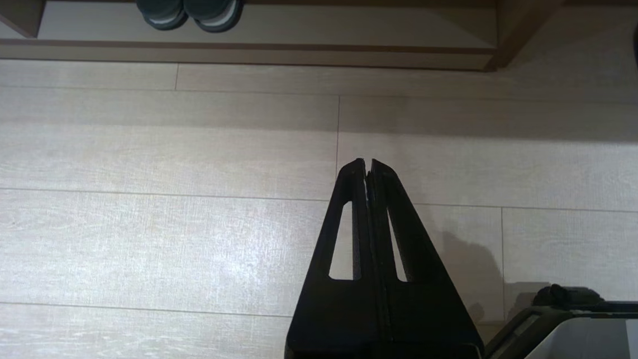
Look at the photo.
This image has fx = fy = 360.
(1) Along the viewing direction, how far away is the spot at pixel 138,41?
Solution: The spot at pixel 138,41 has a depth from the camera of 24.9 in.
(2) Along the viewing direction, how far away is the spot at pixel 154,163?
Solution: The spot at pixel 154,163 has a depth from the camera of 26.3 in.
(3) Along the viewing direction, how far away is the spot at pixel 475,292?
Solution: The spot at pixel 475,292 has a depth from the camera of 23.2 in.
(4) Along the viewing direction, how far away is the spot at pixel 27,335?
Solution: The spot at pixel 27,335 has a depth from the camera of 24.7 in.
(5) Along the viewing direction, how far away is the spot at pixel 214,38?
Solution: The spot at pixel 214,38 has a depth from the camera of 24.5 in.
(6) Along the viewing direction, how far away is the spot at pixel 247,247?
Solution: The spot at pixel 247,247 has a depth from the camera of 24.7 in.
